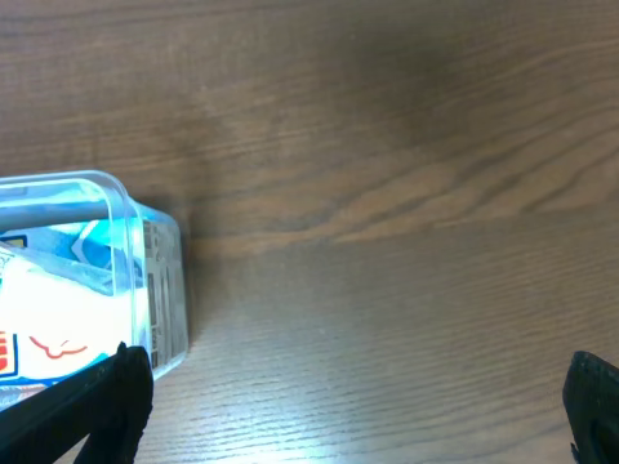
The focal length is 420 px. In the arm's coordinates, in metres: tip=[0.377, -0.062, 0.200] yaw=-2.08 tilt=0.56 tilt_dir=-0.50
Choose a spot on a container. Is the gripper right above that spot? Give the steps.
Container: pixel (67, 214)
Spot straight below the gripper: (360, 315)
Gap right in the picture ≈ -0.191 m
Gap up in the picture ≈ 0.066 m
Picture right, in the arm's axes = (cos(yaw), sin(yaw)) = (cos(-2.08), sin(-2.08)) = (-0.487, -0.873)
Picture up, in the arm's axes = (-sin(yaw), cos(yaw)) = (0.873, -0.487)
Move = gap right × picture right + gap up × picture up = -0.191 × (-0.487, -0.873) + 0.066 × (0.873, -0.487) = (0.151, 0.135) m
Goal = tip + move = (0.377, -0.062) + (0.151, 0.135) = (0.528, 0.073) m
Length of the move = √(0.151² + 0.135²) = 0.203 m
Lined up (within 0.02 m)? 0.203 ≥ 0.02, so no
